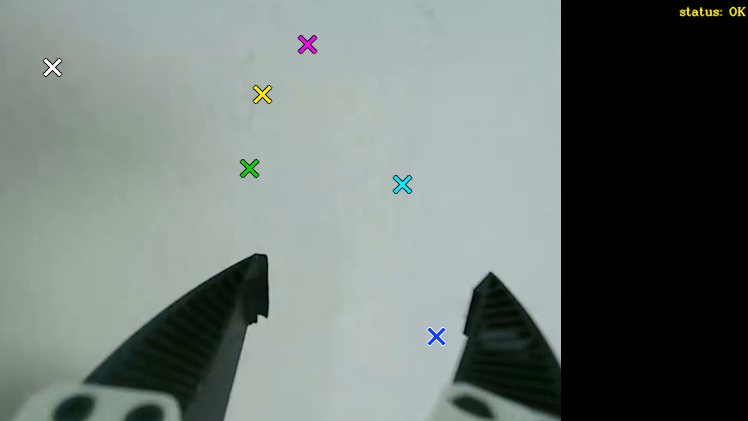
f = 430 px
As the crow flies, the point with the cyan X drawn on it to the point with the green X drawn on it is 10.6 cm.
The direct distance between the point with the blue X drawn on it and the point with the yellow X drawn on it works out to 20.0 cm.
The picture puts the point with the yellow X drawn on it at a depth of 28.6 cm.
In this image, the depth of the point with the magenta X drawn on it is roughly 29.2 cm.
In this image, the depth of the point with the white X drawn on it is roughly 26.9 cm.
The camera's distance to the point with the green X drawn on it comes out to 28.1 cm.
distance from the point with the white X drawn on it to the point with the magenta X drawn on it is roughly 16.2 cm
